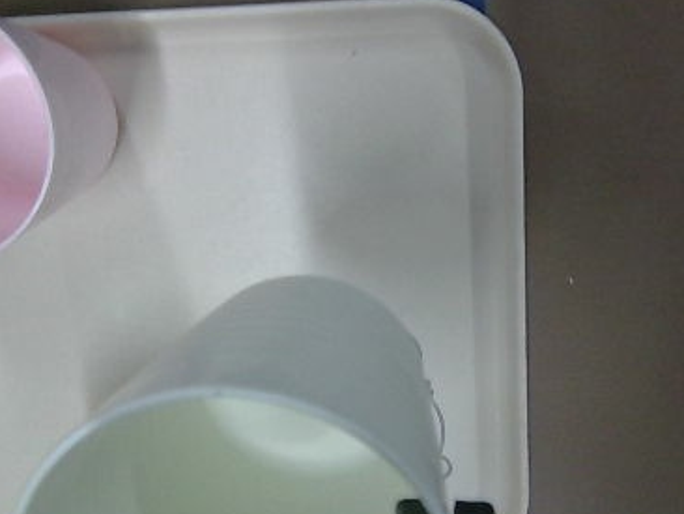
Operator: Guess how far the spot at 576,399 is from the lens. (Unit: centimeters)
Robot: 33.8cm.
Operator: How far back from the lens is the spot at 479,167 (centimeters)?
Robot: 31.9cm.
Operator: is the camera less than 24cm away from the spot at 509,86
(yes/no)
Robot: No.
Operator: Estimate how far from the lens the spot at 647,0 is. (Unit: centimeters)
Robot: 30.4cm.
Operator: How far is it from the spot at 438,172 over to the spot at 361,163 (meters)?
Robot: 0.029m.
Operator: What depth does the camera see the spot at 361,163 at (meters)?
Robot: 0.323m.
